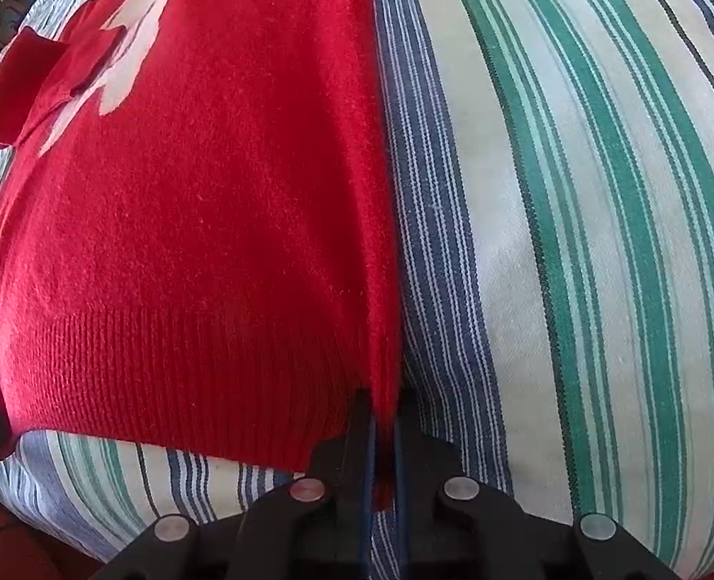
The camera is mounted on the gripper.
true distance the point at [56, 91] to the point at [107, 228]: 222mm
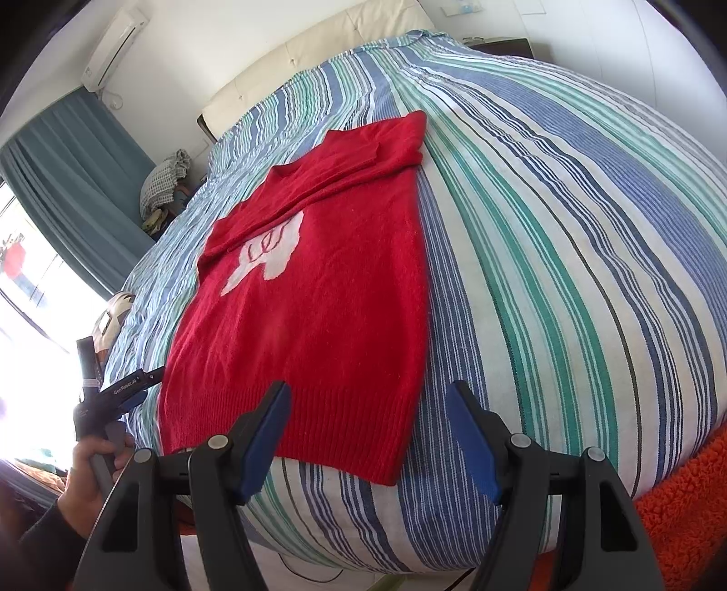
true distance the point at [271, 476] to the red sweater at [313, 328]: 108mm
